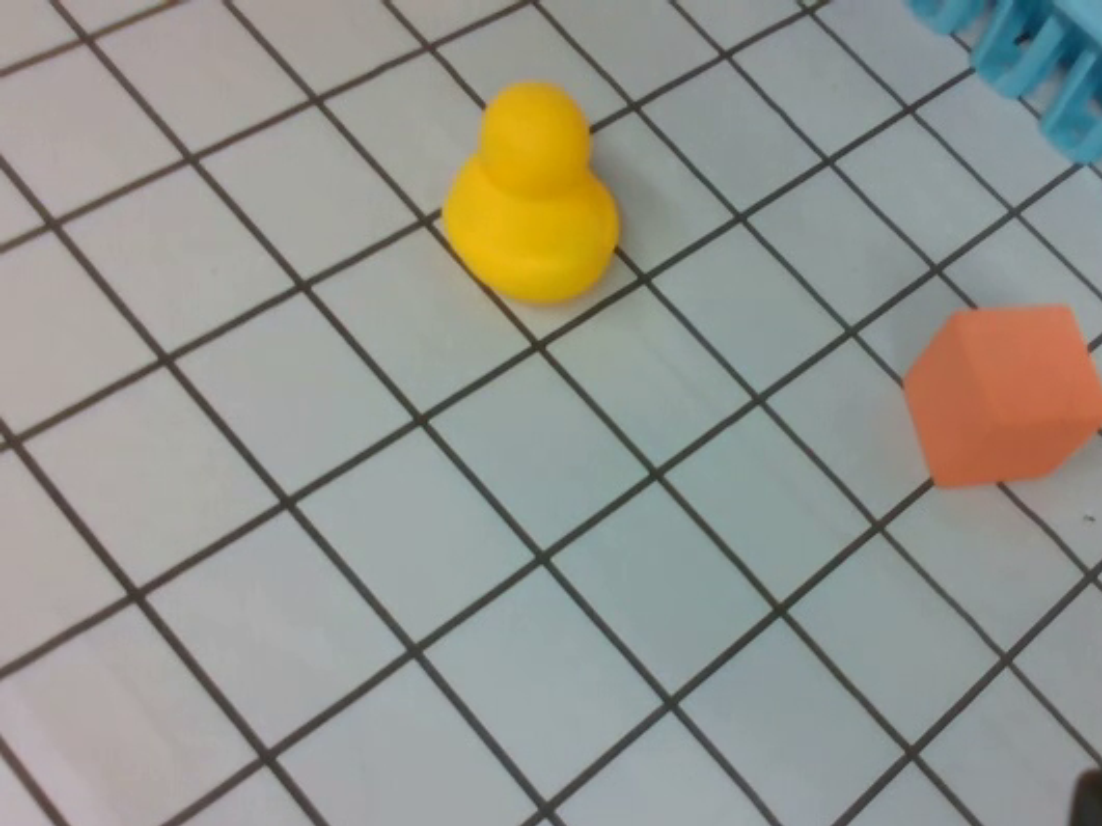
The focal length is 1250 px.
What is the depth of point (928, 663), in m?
0.334
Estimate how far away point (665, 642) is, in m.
0.321
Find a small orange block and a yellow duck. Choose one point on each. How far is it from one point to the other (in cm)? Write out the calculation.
Small orange block: at (1003, 393), depth ≈ 33.0 cm
Yellow duck: at (528, 212), depth ≈ 34.0 cm
Offset in the image plane ≈ 13.5 cm
Depth offset = 34.0 - 33.0 = 1.0 cm
Total distance = √(offset in the image plane² + depth offset²) = √(13.5² + 1.0²) = 13.5 cm
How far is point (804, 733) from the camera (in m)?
0.317
